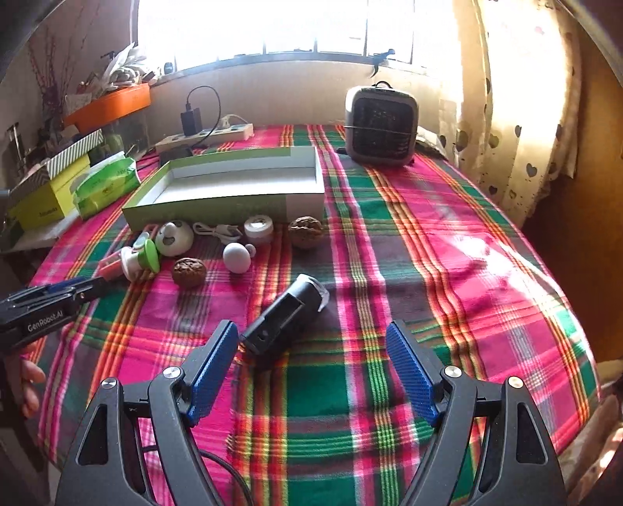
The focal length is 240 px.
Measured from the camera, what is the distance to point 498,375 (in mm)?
122

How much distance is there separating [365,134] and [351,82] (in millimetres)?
351

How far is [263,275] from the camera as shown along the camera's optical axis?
198mm

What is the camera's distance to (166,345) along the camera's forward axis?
146 mm

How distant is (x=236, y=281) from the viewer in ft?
0.630

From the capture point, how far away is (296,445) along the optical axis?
10.5cm

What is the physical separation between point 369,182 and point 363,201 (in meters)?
0.061

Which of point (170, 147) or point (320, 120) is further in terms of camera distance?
point (320, 120)

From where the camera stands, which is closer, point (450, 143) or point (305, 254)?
point (305, 254)

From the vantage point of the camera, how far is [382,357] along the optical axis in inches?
5.71

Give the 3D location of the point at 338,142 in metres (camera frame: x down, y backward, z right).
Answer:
(-0.252, -0.464, 0.060)

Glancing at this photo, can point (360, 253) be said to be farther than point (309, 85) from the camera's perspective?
No

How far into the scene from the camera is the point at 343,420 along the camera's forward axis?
11.6 centimetres

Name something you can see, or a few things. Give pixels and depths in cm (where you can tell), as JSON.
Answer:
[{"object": "grey heater", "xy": [379, 124], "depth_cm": 32.1}, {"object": "white cable", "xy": [218, 230]}, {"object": "small white roll", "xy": [259, 229], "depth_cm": 21.1}, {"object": "plaid tablecloth", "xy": [389, 249], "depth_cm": 22.2}]

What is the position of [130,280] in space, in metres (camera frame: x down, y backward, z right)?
(0.017, -0.176, -0.166)

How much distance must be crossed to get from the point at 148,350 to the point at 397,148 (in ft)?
1.349

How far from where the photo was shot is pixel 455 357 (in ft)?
0.457

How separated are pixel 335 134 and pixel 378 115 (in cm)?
22.3
